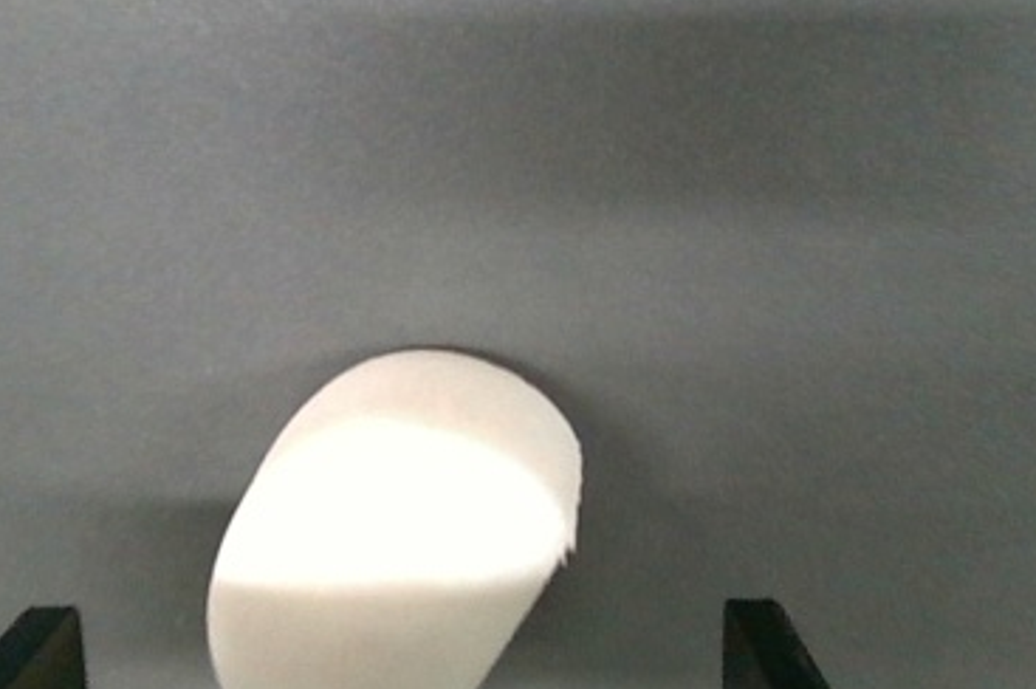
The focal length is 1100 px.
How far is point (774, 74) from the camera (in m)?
0.16
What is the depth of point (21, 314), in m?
0.18
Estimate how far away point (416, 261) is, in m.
0.17
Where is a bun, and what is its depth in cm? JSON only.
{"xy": [390, 566], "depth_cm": 14.7}
